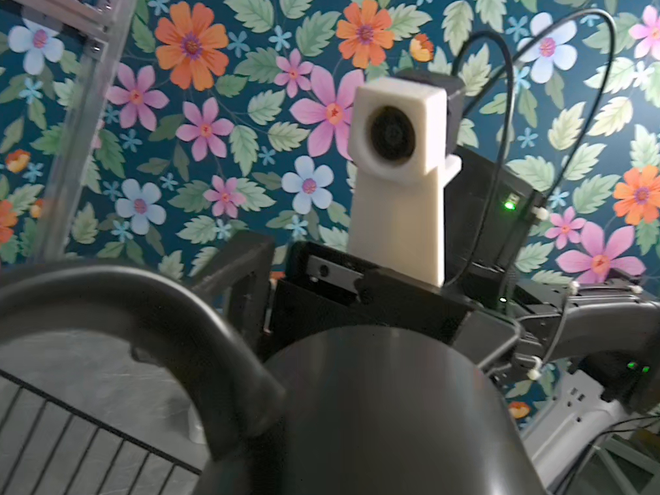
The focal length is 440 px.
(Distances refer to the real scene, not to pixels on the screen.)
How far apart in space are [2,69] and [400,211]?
2.213 ft

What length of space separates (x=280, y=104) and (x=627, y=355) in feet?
1.977

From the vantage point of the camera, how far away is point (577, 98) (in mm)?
675

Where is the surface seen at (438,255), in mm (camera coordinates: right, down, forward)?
(50, 4, 198)

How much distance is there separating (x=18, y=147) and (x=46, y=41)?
0.149 m

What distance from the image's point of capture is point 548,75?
0.678m

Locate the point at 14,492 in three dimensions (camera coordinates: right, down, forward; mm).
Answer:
(-307, 228, 439)

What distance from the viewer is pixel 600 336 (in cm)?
34.5

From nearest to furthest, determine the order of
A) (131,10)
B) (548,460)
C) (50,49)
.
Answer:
(548,460), (50,49), (131,10)

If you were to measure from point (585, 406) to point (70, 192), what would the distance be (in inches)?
33.22

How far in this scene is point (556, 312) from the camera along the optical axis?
304mm

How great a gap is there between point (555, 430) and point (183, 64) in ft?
2.414

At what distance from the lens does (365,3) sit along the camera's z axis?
28.02 inches

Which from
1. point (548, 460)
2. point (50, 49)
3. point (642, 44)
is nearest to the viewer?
point (548, 460)

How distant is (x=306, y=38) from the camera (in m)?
0.733

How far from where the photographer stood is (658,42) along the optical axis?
25.38 inches

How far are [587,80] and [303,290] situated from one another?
66.1 centimetres

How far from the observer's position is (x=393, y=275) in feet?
0.636

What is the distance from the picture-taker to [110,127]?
0.808 m

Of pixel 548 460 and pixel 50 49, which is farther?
pixel 50 49

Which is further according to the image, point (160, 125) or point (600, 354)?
point (160, 125)

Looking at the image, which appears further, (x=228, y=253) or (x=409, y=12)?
(x=409, y=12)

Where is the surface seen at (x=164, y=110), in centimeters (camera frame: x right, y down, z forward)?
(-26.7, -20.4, 78.8)
